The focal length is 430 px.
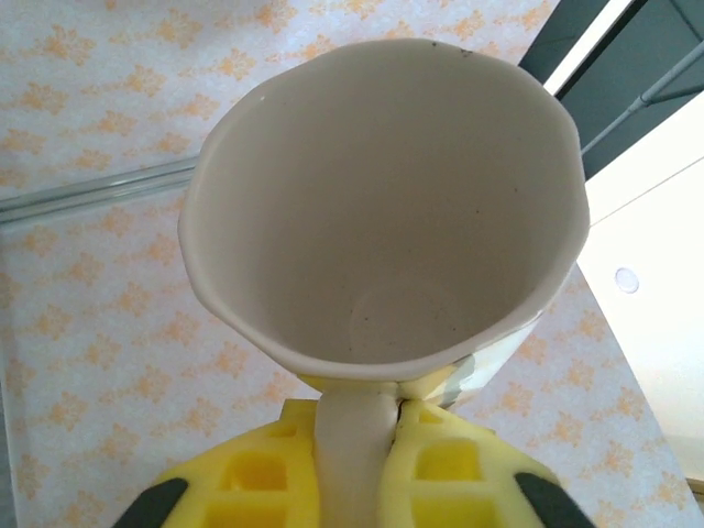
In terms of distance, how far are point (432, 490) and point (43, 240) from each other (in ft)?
2.736

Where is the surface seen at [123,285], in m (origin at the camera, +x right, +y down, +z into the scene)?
(-0.365, 0.033, 0.705)

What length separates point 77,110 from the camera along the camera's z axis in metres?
0.580

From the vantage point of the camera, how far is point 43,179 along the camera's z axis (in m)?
0.686

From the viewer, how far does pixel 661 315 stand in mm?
1917

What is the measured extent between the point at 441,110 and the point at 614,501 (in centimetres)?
82.2

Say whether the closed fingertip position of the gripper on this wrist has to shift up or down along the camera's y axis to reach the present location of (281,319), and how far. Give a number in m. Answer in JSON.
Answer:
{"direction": "up", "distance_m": 0.018}

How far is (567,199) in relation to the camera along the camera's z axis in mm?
86

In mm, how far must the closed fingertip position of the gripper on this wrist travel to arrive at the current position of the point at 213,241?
52

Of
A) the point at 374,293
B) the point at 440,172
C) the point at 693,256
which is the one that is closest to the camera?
the point at 440,172

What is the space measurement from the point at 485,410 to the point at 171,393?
19.91 inches

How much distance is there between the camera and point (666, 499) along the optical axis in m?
0.697

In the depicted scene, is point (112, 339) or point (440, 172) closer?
point (440, 172)

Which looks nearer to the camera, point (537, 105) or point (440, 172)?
point (537, 105)

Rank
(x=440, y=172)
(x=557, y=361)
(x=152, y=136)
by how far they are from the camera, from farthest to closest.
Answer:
(x=557, y=361) > (x=152, y=136) > (x=440, y=172)

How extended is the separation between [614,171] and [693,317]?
718 mm

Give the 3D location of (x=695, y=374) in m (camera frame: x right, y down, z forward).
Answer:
(1.487, 0.466, 1.826)

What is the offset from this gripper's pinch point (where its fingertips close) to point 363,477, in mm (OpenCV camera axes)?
(2, 0, -23)

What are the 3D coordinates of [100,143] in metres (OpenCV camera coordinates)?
(-0.374, -0.185, 0.652)

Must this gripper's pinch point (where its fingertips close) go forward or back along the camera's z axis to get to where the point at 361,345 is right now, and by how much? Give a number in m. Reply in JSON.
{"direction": "forward", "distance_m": 0.054}

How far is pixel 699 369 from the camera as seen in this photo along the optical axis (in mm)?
1805

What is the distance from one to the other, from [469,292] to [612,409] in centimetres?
76.3

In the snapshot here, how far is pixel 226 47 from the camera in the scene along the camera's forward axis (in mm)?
568

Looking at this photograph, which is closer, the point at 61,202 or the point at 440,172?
the point at 440,172

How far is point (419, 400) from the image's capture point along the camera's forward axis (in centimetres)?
8.8

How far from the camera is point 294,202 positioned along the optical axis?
13.2 centimetres

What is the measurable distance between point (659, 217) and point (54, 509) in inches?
86.94
